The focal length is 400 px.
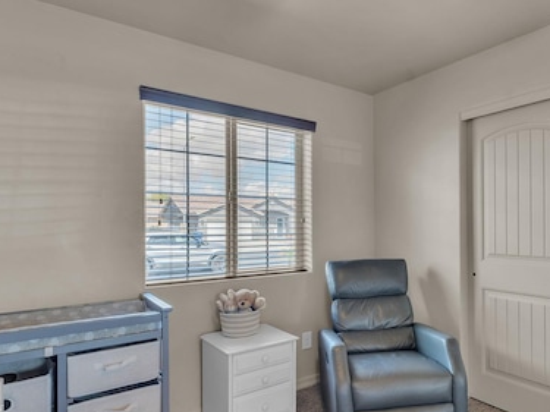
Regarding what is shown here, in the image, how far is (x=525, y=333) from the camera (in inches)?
89.7

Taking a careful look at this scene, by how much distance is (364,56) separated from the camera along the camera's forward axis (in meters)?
2.73

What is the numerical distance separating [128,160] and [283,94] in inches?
47.2

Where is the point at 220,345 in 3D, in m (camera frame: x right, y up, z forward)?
(-0.30, -0.83, 2.45)

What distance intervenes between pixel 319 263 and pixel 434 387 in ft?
4.48

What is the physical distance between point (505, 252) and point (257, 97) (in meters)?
2.03

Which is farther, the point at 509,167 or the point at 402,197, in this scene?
the point at 402,197

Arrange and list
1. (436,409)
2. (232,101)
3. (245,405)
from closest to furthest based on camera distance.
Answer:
(436,409) < (245,405) < (232,101)

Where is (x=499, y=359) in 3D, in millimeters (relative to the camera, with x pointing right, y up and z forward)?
(1509, -1039, 2440)

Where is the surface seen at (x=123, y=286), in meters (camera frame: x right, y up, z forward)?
(-0.85, -0.47, 2.51)

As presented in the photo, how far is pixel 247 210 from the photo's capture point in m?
2.96

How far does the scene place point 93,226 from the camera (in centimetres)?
245

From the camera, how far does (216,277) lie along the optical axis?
282 centimetres

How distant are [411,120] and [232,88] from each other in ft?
4.55

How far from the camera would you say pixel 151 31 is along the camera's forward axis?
261cm

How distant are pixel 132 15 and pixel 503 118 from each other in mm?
2320

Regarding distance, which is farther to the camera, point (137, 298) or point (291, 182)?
point (291, 182)

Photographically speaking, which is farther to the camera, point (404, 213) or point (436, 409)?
point (404, 213)

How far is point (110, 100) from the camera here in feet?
8.29

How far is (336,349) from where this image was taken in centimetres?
214

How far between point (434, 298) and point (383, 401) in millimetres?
1116

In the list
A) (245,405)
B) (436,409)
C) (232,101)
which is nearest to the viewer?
(436,409)

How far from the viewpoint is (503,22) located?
7.06 ft
